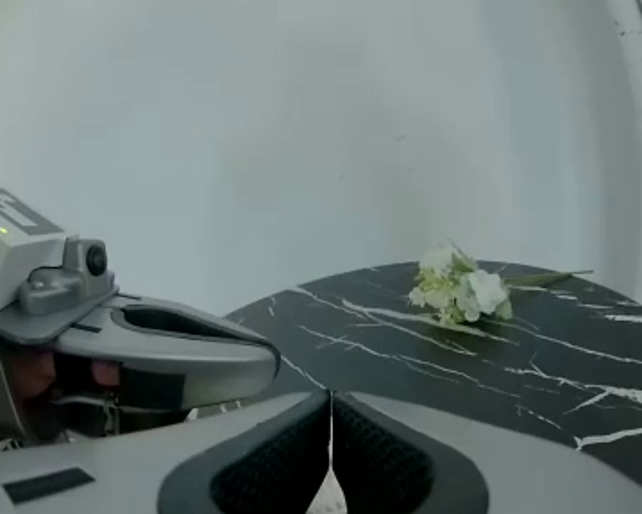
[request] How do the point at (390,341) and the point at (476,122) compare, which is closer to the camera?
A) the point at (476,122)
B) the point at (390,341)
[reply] B)
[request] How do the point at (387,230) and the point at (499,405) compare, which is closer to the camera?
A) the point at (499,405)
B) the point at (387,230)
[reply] A)
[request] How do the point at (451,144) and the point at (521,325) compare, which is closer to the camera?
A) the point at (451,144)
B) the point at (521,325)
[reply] B)
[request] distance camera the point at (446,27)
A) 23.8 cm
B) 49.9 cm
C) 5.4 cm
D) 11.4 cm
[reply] B)
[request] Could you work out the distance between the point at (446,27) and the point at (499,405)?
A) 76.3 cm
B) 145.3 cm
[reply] A)
